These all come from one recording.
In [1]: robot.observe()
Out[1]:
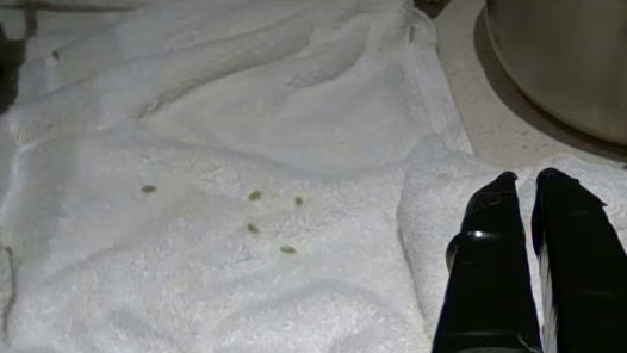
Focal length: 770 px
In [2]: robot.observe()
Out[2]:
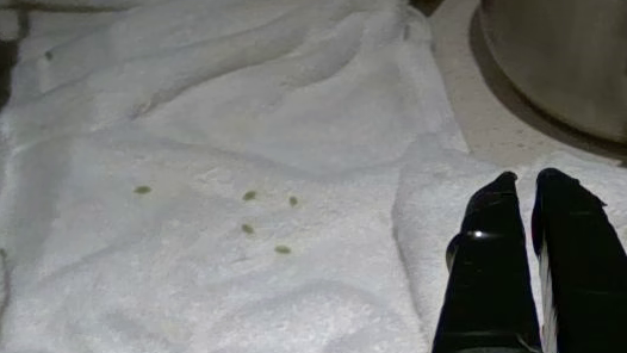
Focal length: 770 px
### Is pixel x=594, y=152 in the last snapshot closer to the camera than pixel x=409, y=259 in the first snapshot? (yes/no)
no

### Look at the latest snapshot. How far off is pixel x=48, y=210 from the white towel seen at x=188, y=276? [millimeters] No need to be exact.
100 mm

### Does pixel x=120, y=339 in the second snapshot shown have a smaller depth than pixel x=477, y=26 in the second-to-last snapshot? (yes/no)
yes

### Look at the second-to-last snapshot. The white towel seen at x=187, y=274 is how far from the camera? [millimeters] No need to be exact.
409 mm

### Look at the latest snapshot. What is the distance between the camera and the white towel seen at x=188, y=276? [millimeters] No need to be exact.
407 mm

